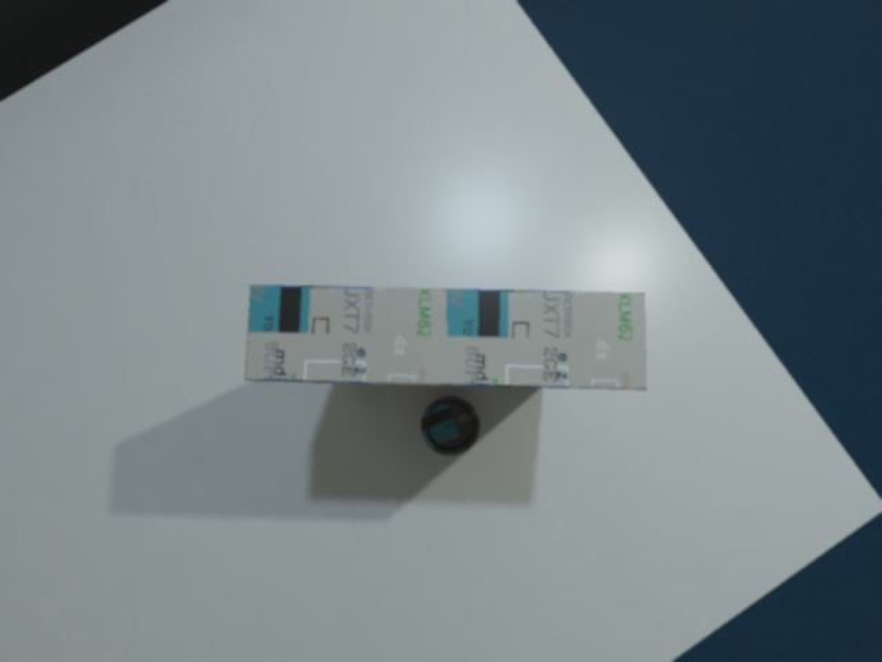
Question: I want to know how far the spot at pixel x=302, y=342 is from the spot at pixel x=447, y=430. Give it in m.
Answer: 0.241

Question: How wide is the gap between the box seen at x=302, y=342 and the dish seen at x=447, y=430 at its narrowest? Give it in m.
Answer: 0.010

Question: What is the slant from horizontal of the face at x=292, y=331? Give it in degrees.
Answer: 0

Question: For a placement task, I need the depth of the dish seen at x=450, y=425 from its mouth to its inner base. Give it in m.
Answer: 0.010

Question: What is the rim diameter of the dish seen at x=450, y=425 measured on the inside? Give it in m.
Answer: 0.044

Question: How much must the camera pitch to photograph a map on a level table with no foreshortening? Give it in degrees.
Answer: 6

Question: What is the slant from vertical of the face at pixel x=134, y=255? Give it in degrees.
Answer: 90

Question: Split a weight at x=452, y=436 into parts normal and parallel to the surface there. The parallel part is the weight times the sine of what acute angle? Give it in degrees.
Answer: 0

